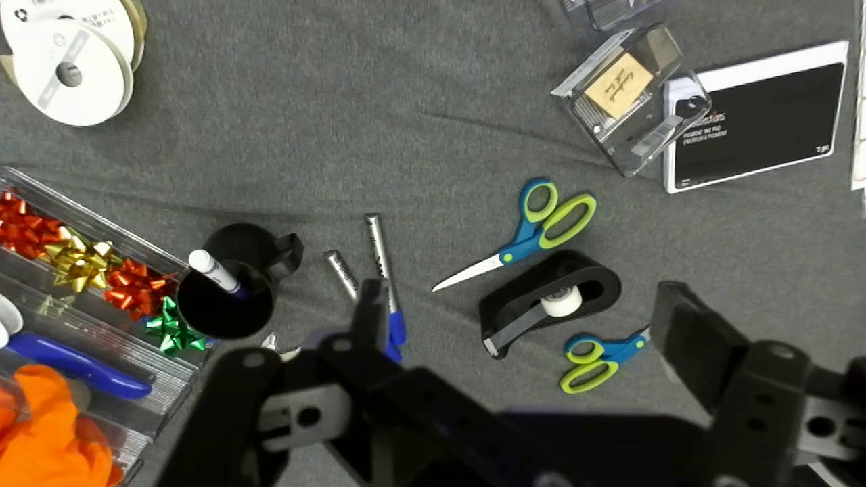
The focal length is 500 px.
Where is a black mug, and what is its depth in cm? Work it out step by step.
Pixel: (226, 312)
Edges: (204, 334), (263, 227)
Apparent size = √((263 - 204)² + (334 - 227)²) = 122 px
True size ≈ 11.7 cm
Distance = focal length × true size / apparent size = 500 × 11.7 / 122 = 48.0 cm
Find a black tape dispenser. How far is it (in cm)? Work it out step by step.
Pixel: (551, 298)
Edges: (481, 328), (607, 268)
Apparent size = √((607 - 481)² + (328 - 268)²) = 140 px
True size ≈ 15.4 cm
Distance = focal length × true size / apparent size = 500 × 15.4 / 140 = 55.0 cm
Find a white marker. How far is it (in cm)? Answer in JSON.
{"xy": [215, 272], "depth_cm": 41.1}
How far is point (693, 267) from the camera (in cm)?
62.8
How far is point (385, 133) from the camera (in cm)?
50.0
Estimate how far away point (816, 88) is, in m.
0.540
